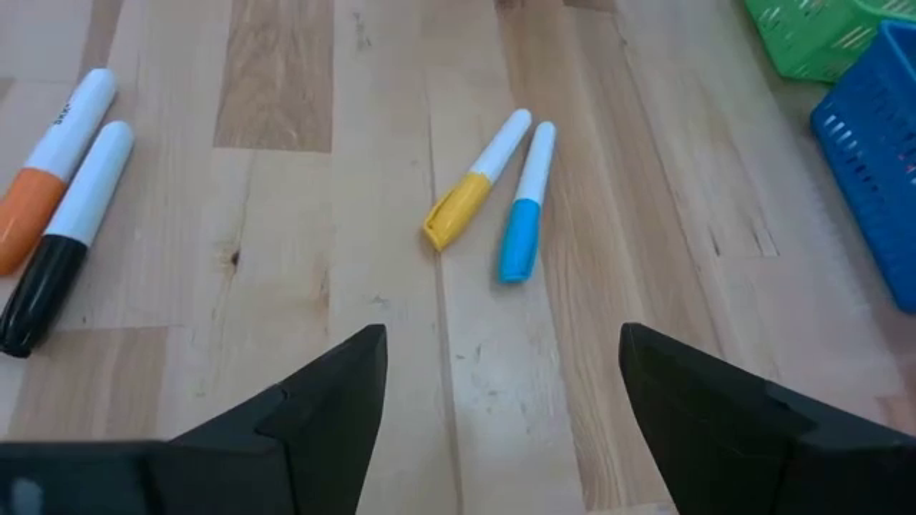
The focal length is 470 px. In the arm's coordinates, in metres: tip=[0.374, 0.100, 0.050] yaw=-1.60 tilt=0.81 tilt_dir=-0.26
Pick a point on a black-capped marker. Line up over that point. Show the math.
Black-capped marker: pixel (52, 271)
Going straight down, the gripper lands at: (446, 384)
Error right in the picture ≈ -0.130 m
Error up in the picture ≈ 0.028 m
Picture right, in the arm's axes = (cos(yaw), sin(yaw)) = (cos(-1.60), sin(-1.60)) = (-0.029, -1.000)
Picture up, in the arm's axes = (-sin(yaw), cos(yaw)) = (1.000, -0.029)
Move = error right × picture right + error up × picture up = -0.130 × (-0.029, -1.000) + 0.028 × (1.000, -0.029) = (0.032, 0.129) m
New position = tip + move = (0.374, 0.100) + (0.032, 0.129) = (0.406, 0.229) m
Distance to move = √(0.032² + 0.129²) = 0.133 m
Lined up before moving (within 0.02 m)? 0.133 ≥ 0.02, so no
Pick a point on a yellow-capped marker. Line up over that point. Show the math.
Yellow-capped marker: pixel (452, 212)
Going straight down, the gripper lands at: (446, 384)
Error right in the picture ≈ 0.000 m
Error up in the picture ≈ 0.066 m
Picture right, in the arm's axes = (cos(yaw), sin(yaw)) = (cos(-1.60), sin(-1.60)) = (-0.029, -1.000)
Picture up, in the arm's axes = (-sin(yaw), cos(yaw)) = (1.000, -0.029)
Move = error right × picture right + error up × picture up = 0.000 × (-0.029, -1.000) + 0.066 × (1.000, -0.029) = (0.066, -0.002) m
New position = tip + move = (0.374, 0.100) + (0.066, -0.002) = (0.440, 0.098) m
Distance to move = √(0.066² + (-0.002)²) = 0.066 m
Lined up before moving (within 0.02 m)? 0.066 ≥ 0.02, so no
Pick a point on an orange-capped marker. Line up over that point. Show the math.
Orange-capped marker: pixel (36, 190)
Going straight down, the gripper lands at: (446, 384)
Error right in the picture ≈ -0.143 m
Error up in the picture ≈ 0.056 m
Picture right, in the arm's axes = (cos(yaw), sin(yaw)) = (cos(-1.60), sin(-1.60)) = (-0.029, -1.000)
Picture up, in the arm's axes = (-sin(yaw), cos(yaw)) = (1.000, -0.029)
Move = error right × picture right + error up × picture up = -0.143 × (-0.029, -1.000) + 0.056 × (1.000, -0.029) = (0.060, 0.141) m
New position = tip + move = (0.374, 0.100) + (0.060, 0.141) = (0.434, 0.241) m
Distance to move = √(0.060² + 0.141²) = 0.153 m
Lined up before moving (within 0.02 m)? 0.153 ≥ 0.02, so no
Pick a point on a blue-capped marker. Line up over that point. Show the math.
Blue-capped marker: pixel (523, 228)
Going straight down, the gripper lands at: (446, 384)
Error right in the picture ≈ 0.029 m
Error up in the picture ≈ 0.062 m
Picture right, in the arm's axes = (cos(yaw), sin(yaw)) = (cos(-1.60), sin(-1.60)) = (-0.029, -1.000)
Picture up, in the arm's axes = (-sin(yaw), cos(yaw)) = (1.000, -0.029)
Move = error right × picture right + error up × picture up = 0.029 × (-0.029, -1.000) + 0.062 × (1.000, -0.029) = (0.061, -0.031) m
New position = tip + move = (0.374, 0.100) + (0.061, -0.031) = (0.435, 0.069) m
Distance to move = √(0.061² + (-0.031)²) = 0.068 m
Lined up before moving (within 0.02 m)? 0.068 ≥ 0.02, so no
